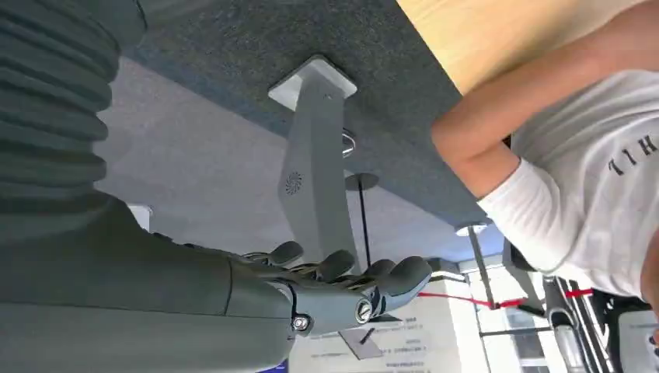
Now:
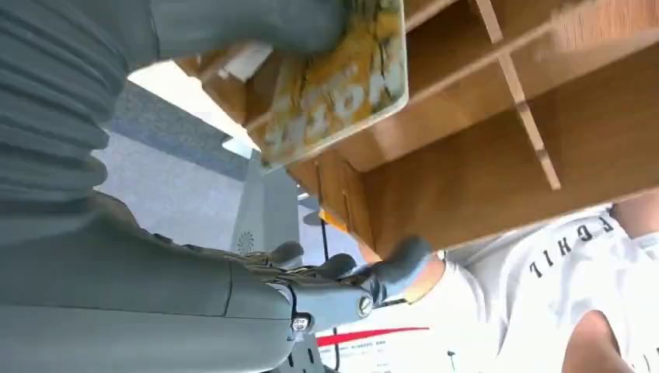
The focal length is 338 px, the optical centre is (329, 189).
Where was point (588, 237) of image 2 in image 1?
out of view
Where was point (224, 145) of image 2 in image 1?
[270, 94]
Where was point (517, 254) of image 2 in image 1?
[596, 151]
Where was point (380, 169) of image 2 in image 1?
out of view
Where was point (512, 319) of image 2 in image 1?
[589, 214]
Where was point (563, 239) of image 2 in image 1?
[645, 138]
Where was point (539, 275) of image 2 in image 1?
[620, 173]
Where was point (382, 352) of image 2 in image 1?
[413, 328]
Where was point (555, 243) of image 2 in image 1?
[635, 143]
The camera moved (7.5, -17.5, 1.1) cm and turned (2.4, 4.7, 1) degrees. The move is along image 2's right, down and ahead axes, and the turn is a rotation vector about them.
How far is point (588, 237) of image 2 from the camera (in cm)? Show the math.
Match in image 1: out of view, so can't triangulate
Estimated depth ≈ 65.0 cm
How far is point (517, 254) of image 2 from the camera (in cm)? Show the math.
Match in image 1: (596, 151)
Lens distortion: small
Corrected for the turn = (596, 151) rotated by (-2.4, -4.7, -1) degrees = (552, 163)
Shift in y = 163 - 254 = -91 px
Pixels from centre = 163 - 189 = -26 px
Depth = (focal length · move down - pixels from centre · move ahead) / shift = (338 · (-17.5) - (-26) · 1.1) / (-91) = (-5915 - (-28.6)) / (-91) = -5886.4 / (-91) = 64.7 cm
